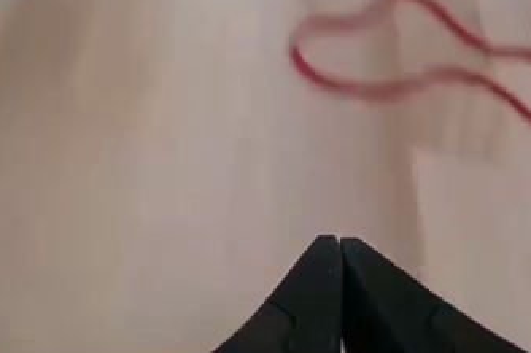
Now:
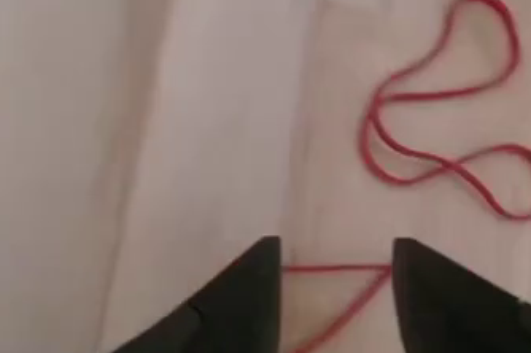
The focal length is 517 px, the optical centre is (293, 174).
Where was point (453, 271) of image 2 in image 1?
on the gripper
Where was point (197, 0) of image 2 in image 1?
[448, 276]
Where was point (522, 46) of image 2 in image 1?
out of view
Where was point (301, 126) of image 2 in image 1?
out of view
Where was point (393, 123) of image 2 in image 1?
out of view
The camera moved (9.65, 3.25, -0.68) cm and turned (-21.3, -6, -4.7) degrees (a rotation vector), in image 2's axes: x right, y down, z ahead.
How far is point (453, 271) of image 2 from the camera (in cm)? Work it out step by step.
Match in image 1: it moves with the camera, so can't triangulate
Estimated depth ≈ 8.6 cm
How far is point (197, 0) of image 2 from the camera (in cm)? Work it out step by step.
Match in image 1: (448, 276)
Lens distortion: small
Corrected for the turn = (448, 276) rotated by (21.3, 6, 4.7) degrees = (507, 97)
Shift in x = 507 − 197 = 310 px
Pixels from centre = 507 − 293 = 214 px
Depth = (focal length × move right − pixels from centre × move ahead) ÷ shift = (517 × 9.65 − 214 × (-0.68)) ÷ 310 = (4989.05 − (-145.52)) ÷ 310 = 5134.57 ÷ 310 = 16.6 cm
